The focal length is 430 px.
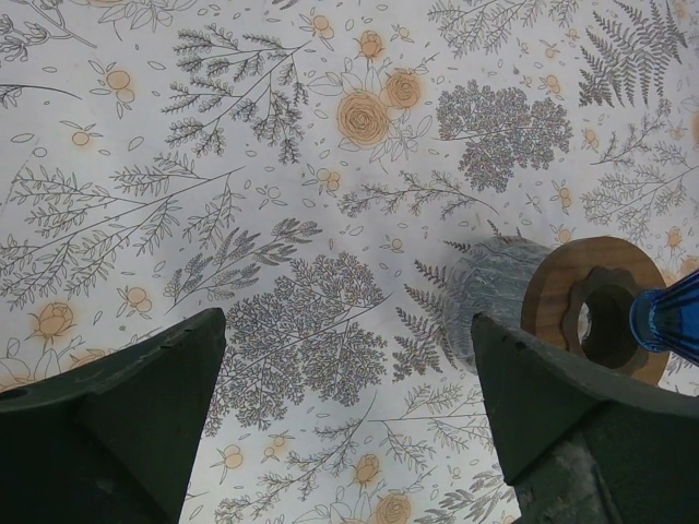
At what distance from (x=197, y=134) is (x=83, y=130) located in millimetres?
64

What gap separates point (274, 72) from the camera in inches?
11.24

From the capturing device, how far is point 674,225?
0.402m

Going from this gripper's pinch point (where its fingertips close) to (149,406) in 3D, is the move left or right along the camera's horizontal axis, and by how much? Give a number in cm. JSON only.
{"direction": "left", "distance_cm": 4.3}

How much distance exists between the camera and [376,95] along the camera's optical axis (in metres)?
0.308

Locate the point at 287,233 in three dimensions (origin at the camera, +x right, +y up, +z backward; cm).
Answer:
(-4.2, 2.2, -28.6)

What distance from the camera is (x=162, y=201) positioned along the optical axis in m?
0.262

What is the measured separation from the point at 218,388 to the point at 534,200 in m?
0.282

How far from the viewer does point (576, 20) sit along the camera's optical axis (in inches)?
14.57

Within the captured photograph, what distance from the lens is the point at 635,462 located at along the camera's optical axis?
0.210 feet

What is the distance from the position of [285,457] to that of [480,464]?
0.153 meters

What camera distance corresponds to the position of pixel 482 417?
1.082ft

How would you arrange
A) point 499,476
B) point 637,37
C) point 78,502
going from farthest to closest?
point 637,37 > point 499,476 > point 78,502

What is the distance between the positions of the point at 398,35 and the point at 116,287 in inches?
10.33

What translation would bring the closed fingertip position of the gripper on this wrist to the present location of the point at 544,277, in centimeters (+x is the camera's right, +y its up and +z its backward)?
(10.4, 1.3, -7.4)

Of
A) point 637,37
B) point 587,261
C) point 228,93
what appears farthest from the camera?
point 637,37

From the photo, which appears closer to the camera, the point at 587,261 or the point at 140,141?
the point at 587,261

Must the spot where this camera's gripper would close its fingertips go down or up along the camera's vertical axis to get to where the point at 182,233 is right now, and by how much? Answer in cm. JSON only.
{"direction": "up", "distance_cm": 4.0}

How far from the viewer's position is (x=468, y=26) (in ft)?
1.098

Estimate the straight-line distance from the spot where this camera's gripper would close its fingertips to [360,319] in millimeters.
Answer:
153

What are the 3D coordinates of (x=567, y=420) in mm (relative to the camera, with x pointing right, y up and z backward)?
(43, -31, -84)

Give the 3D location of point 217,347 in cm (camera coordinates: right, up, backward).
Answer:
(-4.5, -2.8, -14.3)

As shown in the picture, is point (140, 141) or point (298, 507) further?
point (298, 507)

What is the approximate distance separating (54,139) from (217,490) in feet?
0.769

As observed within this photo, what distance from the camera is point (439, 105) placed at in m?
0.325

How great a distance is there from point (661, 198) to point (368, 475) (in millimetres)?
365
